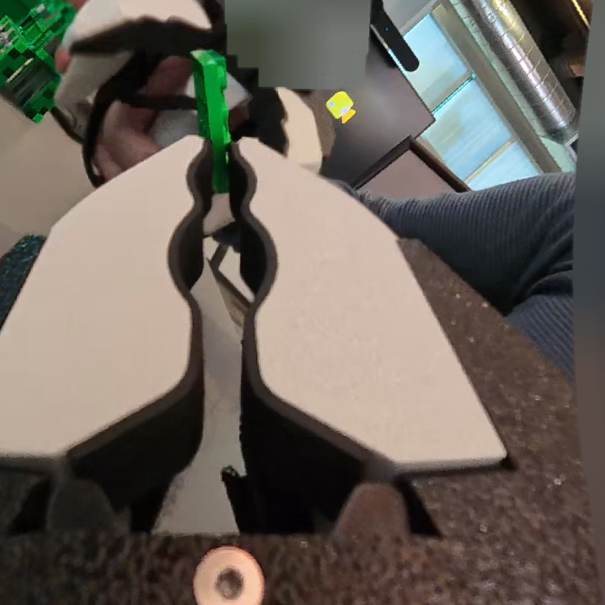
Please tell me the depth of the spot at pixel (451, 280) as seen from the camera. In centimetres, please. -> 9.2
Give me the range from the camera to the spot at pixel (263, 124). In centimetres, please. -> 21.7
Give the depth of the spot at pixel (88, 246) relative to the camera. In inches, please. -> 3.5
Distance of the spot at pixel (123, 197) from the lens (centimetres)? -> 9.9
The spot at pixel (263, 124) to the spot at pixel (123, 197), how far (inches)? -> 5.1
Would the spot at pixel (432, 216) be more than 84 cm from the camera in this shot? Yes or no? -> No.
